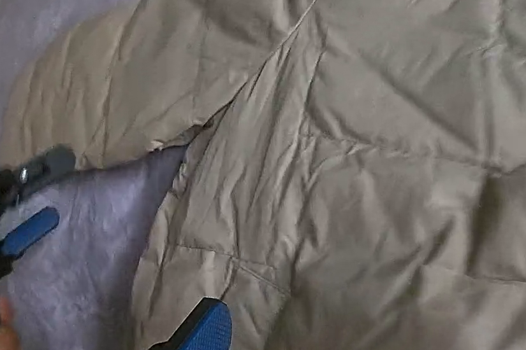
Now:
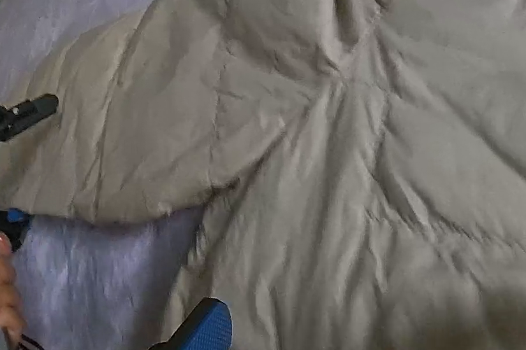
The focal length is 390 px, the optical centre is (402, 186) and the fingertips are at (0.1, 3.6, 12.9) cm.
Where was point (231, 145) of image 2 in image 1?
[208, 94]
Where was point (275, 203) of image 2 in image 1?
[237, 131]
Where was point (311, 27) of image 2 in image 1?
[267, 7]
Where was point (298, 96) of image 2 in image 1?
[257, 57]
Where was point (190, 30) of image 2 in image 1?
[177, 13]
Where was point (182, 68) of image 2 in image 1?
[171, 42]
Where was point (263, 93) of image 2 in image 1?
[232, 56]
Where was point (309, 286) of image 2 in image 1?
[258, 186]
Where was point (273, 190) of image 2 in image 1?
[236, 123]
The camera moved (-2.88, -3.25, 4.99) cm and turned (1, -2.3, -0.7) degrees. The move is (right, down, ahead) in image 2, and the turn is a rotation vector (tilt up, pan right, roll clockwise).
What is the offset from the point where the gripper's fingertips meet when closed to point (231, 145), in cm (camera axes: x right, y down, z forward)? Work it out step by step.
Match in image 1: (208, 94)
Lens distortion: too large to triangulate
Depth ≈ 15.0 cm
Right of the camera ≈ -7.1 cm
Down from the camera ≈ -1.7 cm
Offset = (right, down, depth) − fingertips = (-7.1, -1.7, 15.0) − (0.1, 3.6, 12.9) = (-7.2, -5.3, 2.1) cm
Would closing now pinch that exact spot? no
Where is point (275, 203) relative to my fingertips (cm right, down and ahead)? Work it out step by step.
Match in image 1: (237, 131)
Lens distortion: too large to triangulate
Depth ≈ 14.0 cm
Right of the camera = (x − centre x) × depth ÷ focal length = (275 − 402) × 14.0 ÷ 390 = -4.6 cm
Down from the camera = (y − centre y) × depth ÷ focal length = (203 − 186) × 14.0 ÷ 390 = 0.6 cm
Offset = (right, down, depth) − fingertips = (-4.6, 0.6, 14.0) − (0.1, 3.6, 12.9) = (-4.7, -3.0, 1.1) cm
Would closing now pinch that exact spot? no
